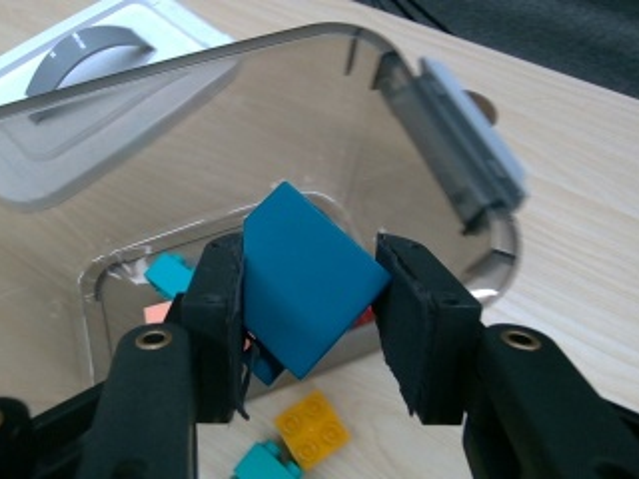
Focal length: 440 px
> With the gripper opened to 1.8 inches, will the yellow-orange brick at pixel x=314, y=434 fit between the fingers? (yes/no)
Yes.
